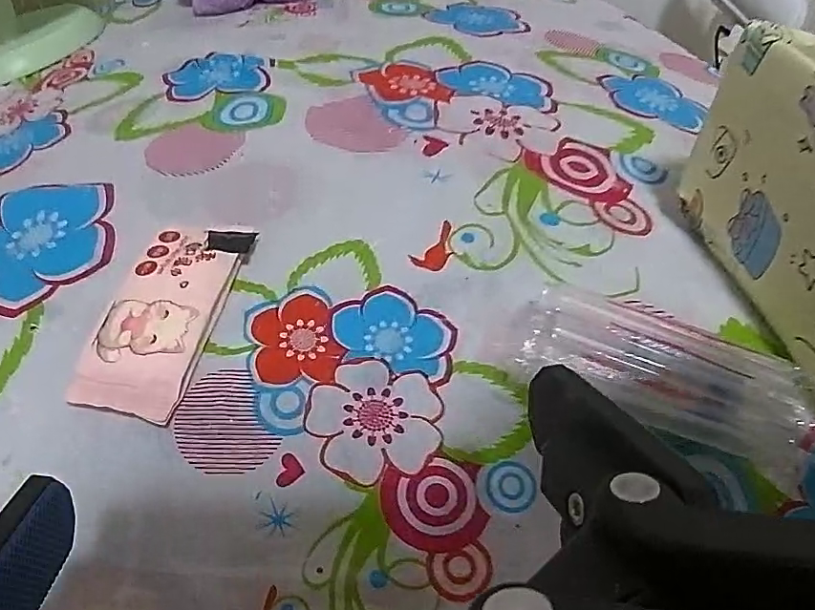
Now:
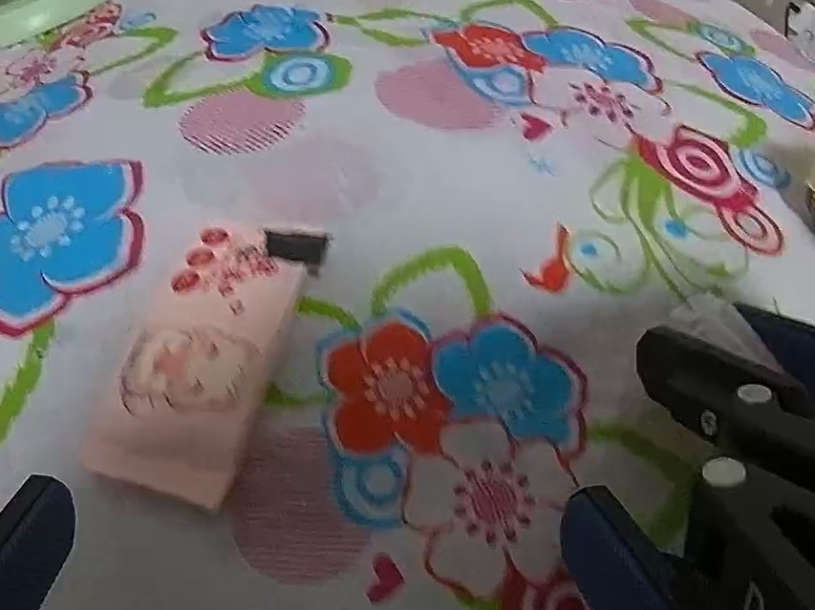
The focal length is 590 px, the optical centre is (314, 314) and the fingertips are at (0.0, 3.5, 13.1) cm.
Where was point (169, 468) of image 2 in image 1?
[130, 397]
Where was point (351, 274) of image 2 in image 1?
[273, 261]
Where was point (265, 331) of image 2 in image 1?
[205, 300]
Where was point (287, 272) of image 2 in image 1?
[223, 259]
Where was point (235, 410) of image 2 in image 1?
[181, 356]
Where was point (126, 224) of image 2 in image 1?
[100, 231]
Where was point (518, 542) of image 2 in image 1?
[393, 444]
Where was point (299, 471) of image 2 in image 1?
[228, 397]
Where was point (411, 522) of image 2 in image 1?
[311, 431]
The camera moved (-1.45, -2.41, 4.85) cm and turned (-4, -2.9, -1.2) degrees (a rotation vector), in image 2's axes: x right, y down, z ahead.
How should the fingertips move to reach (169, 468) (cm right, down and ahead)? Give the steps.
In image 1: (130, 397)
Lens distortion: small
Without the rotation = (130, 397) rotated by (4, 2.9, 1.2) degrees = (162, 351)
Shift in y = 351 - 468 = -117 px
Pixels from centre = 351 - 314 = 37 px
Depth = (focal length * move down - pixels from centre * move ahead) / shift = (590 * (-2.41) - 37 * 4.85) / (-117) = (-1421.9 - 179.45) / (-117) = -1601.35 / (-117) = 13.7 cm
Right of the camera ~ -3.5 cm
Down from the camera ~ 3.7 cm
Offset = (right, down, depth) - fingertips = (-3.5, 3.7, 13.7) - (0.0, 3.5, 13.1) = (-3.5, 0.2, 0.6) cm
Would the fingertips close on that exact spot? maybe
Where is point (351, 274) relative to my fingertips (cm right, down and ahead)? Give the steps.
In image 1: (273, 261)
Lens distortion: small
Without the rotation = (273, 261) rotated by (4, 2.9, 1.2) degrees = (304, 219)
Shift in y = 219 - 274 = -55 px
Pixels from centre = 219 - 314 = -95 px
Depth = (focal length * move down - pixels from centre * move ahead) / shift = (590 * (-2.41) - (-95) * 4.85) / (-55) = (-1421.9 - (-460.75)) / (-55) = -961.15 / (-55) = 17.5 cm
Right of the camera = (x - centre x) * depth / focal length = (351 - 314) * 17.5 / 590 = 1.1 cm
Down from the camera = (y - centre y) * depth / focal length = (274 - 314) * 17.5 / 590 = -1.2 cm
Offset = (right, down, depth) - fingertips = (1.1, -1.2, 17.5) - (0.0, 3.5, 13.1) = (1.1, -4.7, 4.4) cm
Would the fingertips close on that exact spot? no
